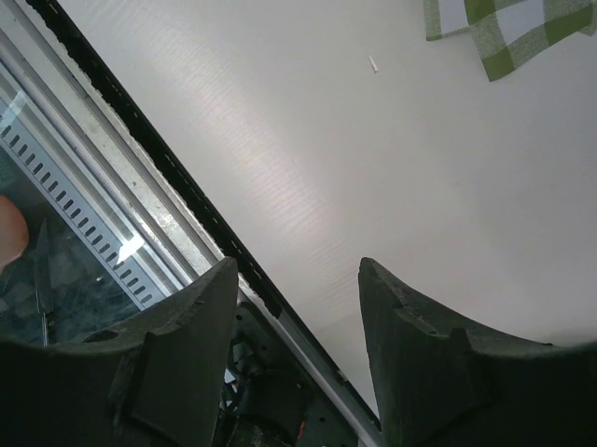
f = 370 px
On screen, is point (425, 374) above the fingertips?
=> no
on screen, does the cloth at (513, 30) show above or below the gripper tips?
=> above
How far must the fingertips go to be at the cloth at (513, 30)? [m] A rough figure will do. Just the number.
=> 0.22
